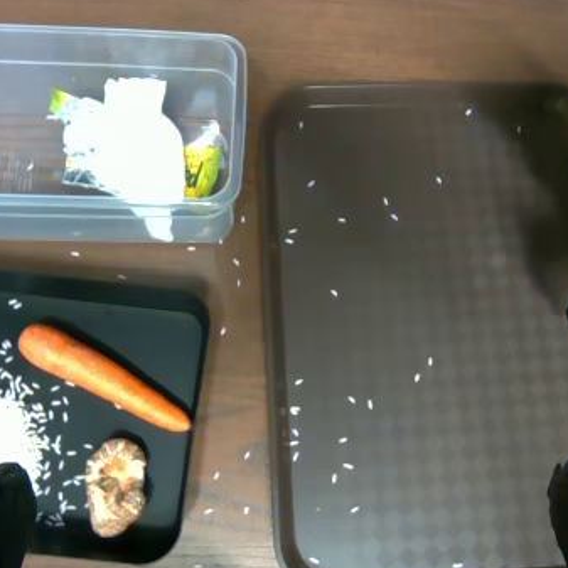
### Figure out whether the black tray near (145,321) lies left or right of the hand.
left

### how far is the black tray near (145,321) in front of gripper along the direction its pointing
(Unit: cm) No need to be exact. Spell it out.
thirty centimetres

